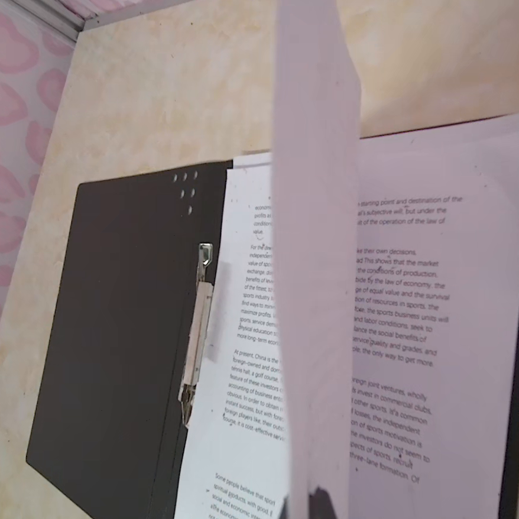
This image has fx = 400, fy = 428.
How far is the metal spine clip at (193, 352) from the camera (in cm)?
28.9
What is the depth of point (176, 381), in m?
0.323
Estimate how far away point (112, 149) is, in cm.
45.3
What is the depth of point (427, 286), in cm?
21.5
